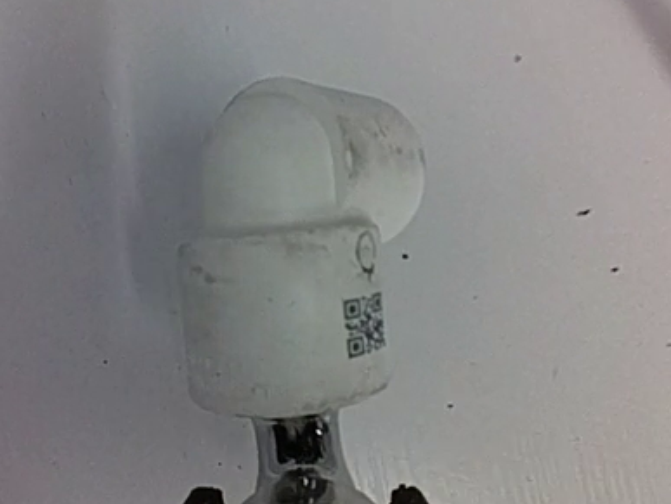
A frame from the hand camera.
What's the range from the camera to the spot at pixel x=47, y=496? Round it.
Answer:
~7 inches
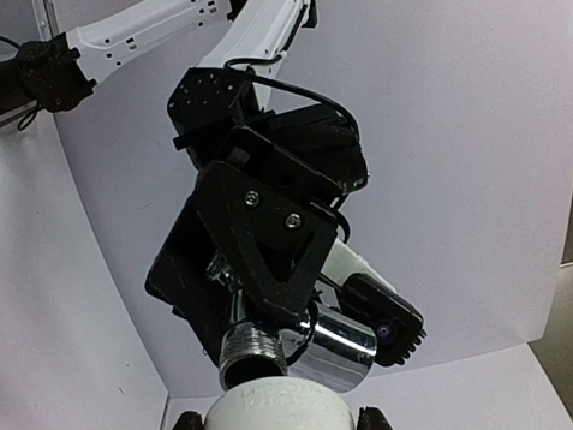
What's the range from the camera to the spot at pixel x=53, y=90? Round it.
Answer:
~16 inches
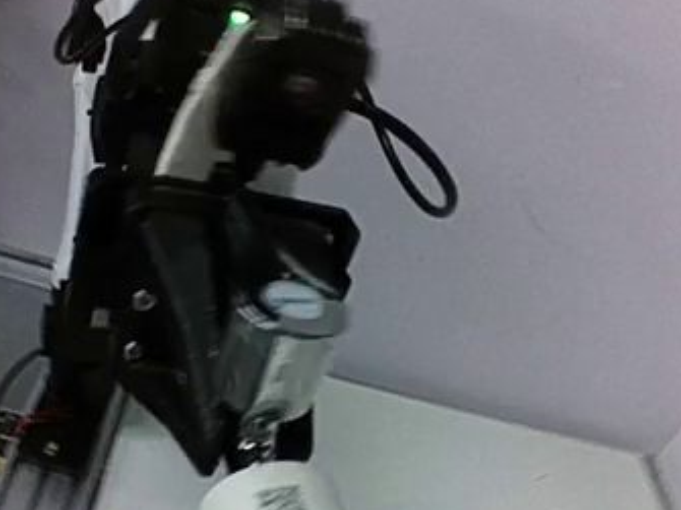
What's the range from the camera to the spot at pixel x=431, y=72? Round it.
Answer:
~28 inches
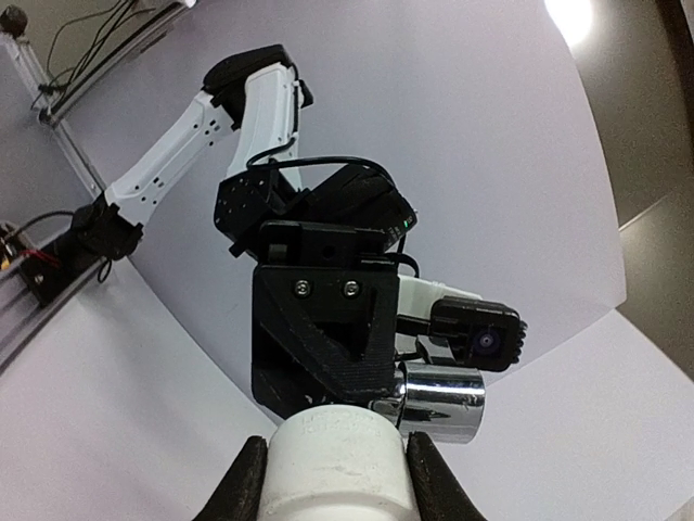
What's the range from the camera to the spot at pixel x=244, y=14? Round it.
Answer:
~21 inches
